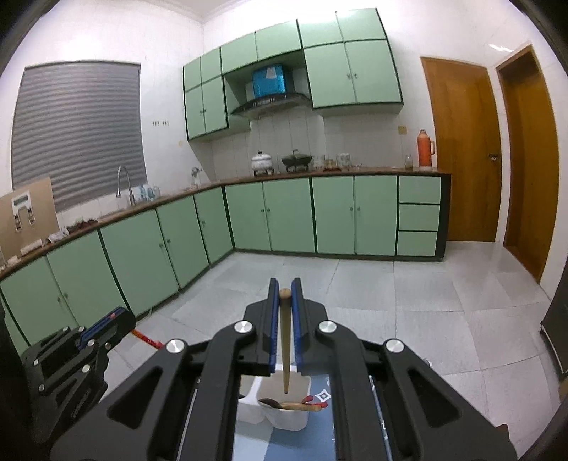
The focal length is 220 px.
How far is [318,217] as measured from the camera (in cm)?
189.7

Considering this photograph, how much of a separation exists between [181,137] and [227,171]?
772 millimetres

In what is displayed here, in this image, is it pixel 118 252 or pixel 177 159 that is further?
pixel 177 159

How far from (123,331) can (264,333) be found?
0.134 meters

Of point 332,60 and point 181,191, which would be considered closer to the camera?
point 332,60

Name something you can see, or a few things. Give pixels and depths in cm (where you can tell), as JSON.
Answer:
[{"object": "blue mat", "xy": [301, 447]}, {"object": "dark spoon", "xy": [269, 402], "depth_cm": 22.0}, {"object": "plain wooden chopstick", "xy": [284, 340]}]

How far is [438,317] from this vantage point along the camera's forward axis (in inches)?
39.62

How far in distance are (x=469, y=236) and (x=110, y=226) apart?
3.305 m

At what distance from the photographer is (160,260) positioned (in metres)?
1.467

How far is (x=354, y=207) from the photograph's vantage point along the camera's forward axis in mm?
1737

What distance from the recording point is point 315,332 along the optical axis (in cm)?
7.9

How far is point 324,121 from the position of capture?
2063 mm

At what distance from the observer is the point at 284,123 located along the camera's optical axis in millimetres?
2233

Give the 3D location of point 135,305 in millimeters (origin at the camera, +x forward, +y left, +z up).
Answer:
(1252, 1085, -537)

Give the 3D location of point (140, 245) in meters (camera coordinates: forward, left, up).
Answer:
(1.308, 1.028, -0.095)

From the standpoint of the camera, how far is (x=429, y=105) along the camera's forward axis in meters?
1.557

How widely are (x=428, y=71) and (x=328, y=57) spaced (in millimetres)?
1116

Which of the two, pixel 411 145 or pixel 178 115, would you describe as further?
pixel 178 115
